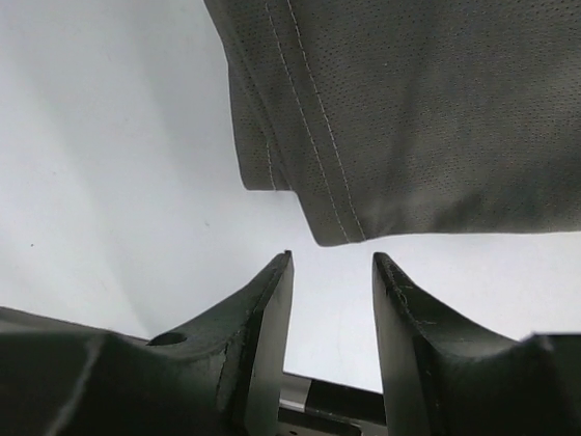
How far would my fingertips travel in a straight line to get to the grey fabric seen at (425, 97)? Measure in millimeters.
It measures 66 millimeters.
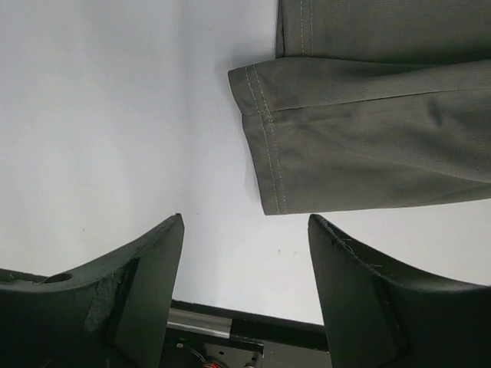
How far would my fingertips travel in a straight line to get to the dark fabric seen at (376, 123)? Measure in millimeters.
It measures 128 millimeters.
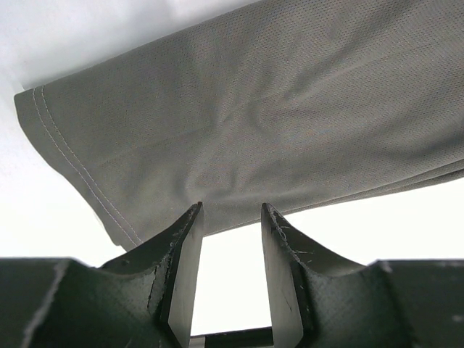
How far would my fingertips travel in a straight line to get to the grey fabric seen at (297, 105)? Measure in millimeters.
It measures 87 millimeters.
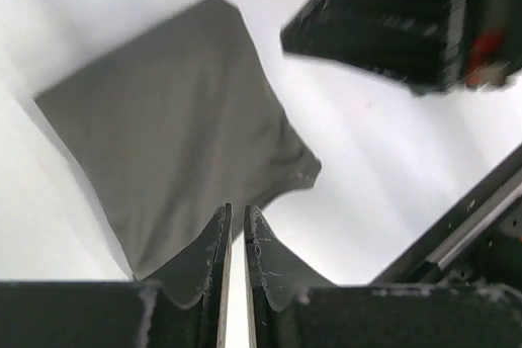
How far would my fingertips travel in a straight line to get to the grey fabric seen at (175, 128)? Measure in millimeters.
It measures 192 millimeters.
